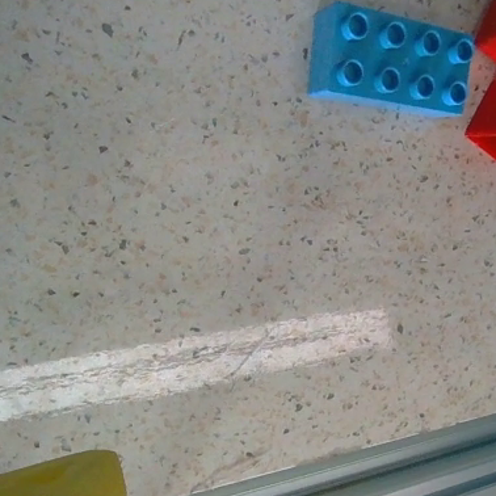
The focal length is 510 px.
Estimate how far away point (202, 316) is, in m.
0.21
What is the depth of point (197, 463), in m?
0.23
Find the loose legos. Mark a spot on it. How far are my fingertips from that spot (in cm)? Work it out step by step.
Where the fingertips would meet: pixel (319, 482), depth ≈ 9.3 cm
Loose legos: pixel (392, 59), depth ≈ 19.5 cm
Ahead = object depth - fingertip depth = 19.5 - 9.3 = 10.2 cm
Right of the fingertips ≈ 3.0 cm
Down from the fingertips ≈ -12.4 cm
Total distance = √(ahead² + right² + down²) = √(10.2² + 3.0² + (-12.4)²) = 16.3 cm
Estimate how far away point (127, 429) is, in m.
0.21
